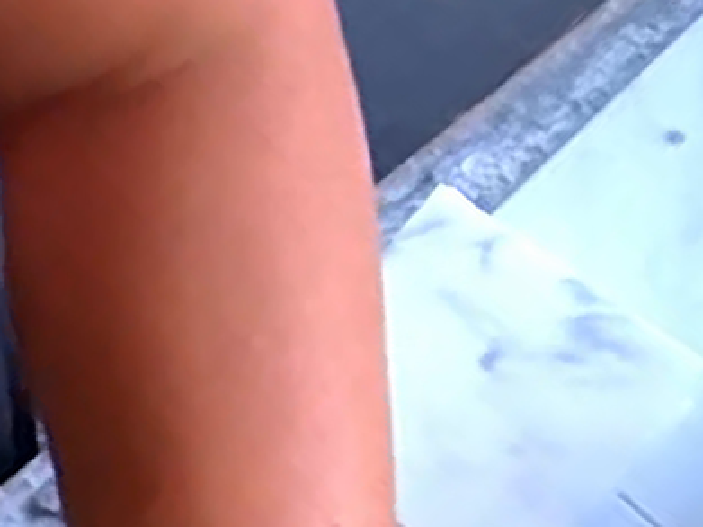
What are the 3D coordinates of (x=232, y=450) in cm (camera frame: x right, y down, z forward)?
(-2.2, 3.5, 25.4)

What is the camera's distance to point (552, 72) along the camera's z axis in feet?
1.794

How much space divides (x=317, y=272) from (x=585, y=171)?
26.8 centimetres

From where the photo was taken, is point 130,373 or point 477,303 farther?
point 477,303

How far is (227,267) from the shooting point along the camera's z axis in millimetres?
261

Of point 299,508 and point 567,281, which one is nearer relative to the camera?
point 299,508

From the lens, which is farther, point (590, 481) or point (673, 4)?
point (673, 4)

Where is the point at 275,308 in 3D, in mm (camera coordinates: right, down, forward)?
(-15, 9, 263)

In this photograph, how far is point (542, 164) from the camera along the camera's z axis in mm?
521

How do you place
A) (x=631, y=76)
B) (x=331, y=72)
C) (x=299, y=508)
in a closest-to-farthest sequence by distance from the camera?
(x=299, y=508), (x=331, y=72), (x=631, y=76)

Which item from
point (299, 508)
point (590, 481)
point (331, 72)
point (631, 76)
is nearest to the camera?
point (299, 508)

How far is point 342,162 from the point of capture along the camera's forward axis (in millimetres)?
283

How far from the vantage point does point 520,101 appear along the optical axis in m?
0.537

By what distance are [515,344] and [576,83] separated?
0.161 meters

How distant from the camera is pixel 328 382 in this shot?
0.876ft

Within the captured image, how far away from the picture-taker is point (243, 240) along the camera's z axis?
10.35 inches

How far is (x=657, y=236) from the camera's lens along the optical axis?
1.683 ft

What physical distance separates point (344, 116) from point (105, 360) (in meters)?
0.073

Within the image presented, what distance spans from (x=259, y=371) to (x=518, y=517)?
0.160 m

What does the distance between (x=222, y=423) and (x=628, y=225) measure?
0.960 ft

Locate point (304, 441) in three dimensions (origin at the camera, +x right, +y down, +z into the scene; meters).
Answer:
(-0.009, 0.034, 0.262)

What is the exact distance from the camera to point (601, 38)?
560mm

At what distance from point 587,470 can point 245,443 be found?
173 millimetres
